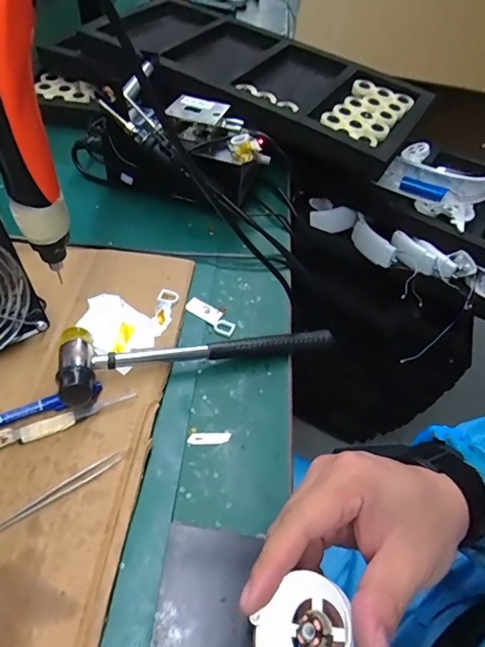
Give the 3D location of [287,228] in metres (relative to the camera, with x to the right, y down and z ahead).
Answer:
(0.058, -0.121, 0.556)

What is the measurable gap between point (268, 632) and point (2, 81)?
0.316m

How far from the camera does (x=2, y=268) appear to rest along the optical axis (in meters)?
0.367

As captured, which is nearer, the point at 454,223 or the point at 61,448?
the point at 61,448

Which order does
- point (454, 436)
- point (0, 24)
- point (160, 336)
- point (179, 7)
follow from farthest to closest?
point (179, 7) → point (160, 336) → point (454, 436) → point (0, 24)

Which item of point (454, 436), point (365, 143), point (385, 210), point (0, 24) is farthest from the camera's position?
point (385, 210)

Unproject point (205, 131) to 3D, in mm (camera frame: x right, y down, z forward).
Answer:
(-45, -234, 532)

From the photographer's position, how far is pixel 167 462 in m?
0.367

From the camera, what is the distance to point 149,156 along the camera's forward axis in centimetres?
50.6

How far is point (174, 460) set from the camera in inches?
14.49

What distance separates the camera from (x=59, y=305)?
44.8cm

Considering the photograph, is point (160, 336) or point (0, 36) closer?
point (0, 36)

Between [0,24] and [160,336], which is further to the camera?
[160,336]

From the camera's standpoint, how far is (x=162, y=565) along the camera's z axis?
1.053 ft

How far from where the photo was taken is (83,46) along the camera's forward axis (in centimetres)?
62.5

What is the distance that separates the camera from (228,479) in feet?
1.207

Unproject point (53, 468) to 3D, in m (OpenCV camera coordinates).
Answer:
(-0.152, 0.116, 0.350)

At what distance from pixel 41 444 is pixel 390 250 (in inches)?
20.38

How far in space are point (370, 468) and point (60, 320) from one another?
0.333m

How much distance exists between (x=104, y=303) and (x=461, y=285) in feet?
1.743

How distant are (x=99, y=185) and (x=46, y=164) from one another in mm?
302

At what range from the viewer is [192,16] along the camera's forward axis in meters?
0.708

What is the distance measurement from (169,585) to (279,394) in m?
0.182
